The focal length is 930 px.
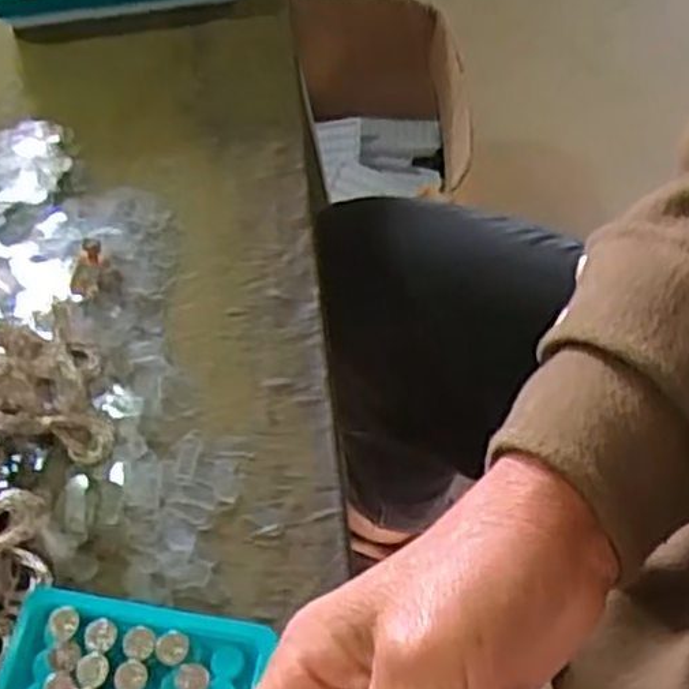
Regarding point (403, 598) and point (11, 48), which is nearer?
point (403, 598)

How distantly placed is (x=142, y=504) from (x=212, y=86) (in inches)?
8.19

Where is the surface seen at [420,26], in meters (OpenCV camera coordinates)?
(0.087, -0.353, 1.024)

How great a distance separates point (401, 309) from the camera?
474mm

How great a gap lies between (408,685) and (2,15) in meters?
0.395

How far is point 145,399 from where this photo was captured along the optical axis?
397 mm

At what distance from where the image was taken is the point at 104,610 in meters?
0.343

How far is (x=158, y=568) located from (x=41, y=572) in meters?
0.043

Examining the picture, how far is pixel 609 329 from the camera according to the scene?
286 millimetres

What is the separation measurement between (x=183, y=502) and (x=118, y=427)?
0.140 ft

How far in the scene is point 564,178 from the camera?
1372 millimetres

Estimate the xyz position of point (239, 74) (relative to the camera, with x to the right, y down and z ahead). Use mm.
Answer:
(-51, -135, 469)

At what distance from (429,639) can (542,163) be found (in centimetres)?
119.4

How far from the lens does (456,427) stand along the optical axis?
51.2cm

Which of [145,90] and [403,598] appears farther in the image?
[145,90]

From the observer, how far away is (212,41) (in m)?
0.478

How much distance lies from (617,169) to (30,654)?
1.253 m

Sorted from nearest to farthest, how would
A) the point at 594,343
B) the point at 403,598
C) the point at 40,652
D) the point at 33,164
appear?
the point at 403,598 < the point at 594,343 < the point at 40,652 < the point at 33,164

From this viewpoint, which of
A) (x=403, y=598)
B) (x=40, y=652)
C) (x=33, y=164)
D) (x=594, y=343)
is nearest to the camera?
(x=403, y=598)

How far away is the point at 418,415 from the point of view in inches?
20.05

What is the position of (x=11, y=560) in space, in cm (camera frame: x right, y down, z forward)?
(-12.5, 8.2, 36.7)

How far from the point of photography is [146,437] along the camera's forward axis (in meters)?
0.390
